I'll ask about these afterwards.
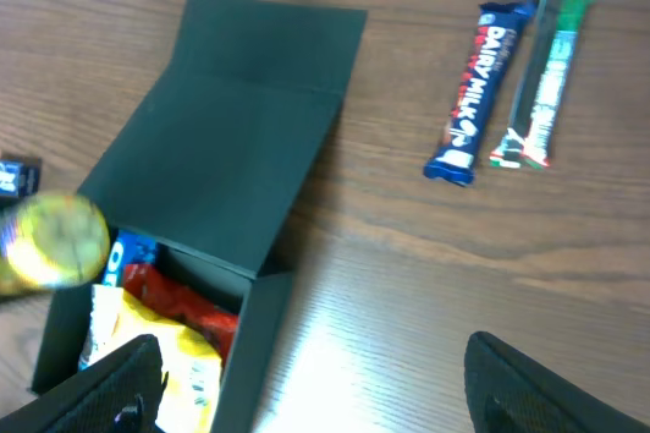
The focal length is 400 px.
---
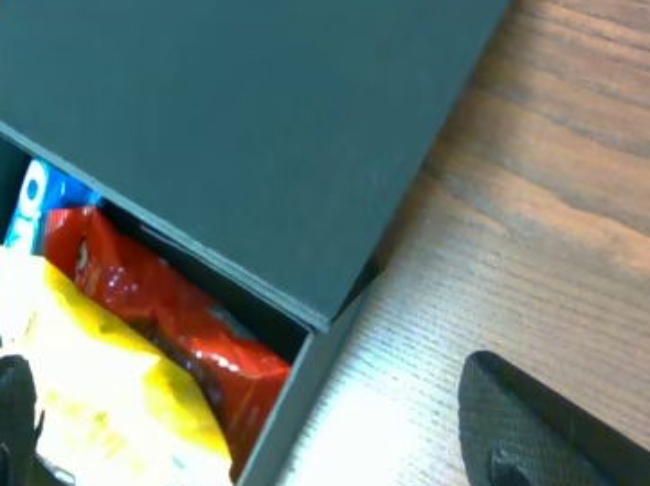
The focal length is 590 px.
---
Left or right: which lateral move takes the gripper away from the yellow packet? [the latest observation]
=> Right.
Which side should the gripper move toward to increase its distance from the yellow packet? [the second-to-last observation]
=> Right.
